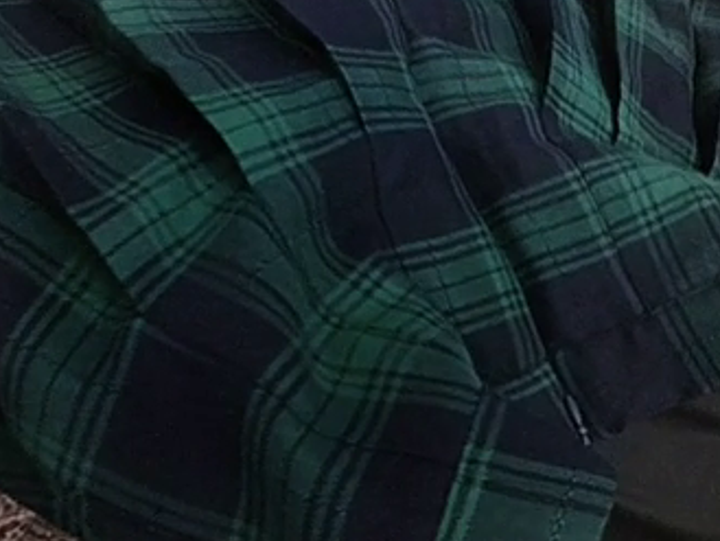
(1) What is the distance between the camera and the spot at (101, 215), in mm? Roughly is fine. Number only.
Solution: 220
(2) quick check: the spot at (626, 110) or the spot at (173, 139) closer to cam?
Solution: spot at (173, 139)
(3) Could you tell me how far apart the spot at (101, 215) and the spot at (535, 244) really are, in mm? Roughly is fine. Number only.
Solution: 165
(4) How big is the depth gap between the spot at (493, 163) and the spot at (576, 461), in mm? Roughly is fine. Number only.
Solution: 119
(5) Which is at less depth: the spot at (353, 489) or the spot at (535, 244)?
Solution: spot at (353, 489)
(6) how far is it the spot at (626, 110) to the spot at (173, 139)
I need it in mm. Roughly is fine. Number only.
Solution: 226
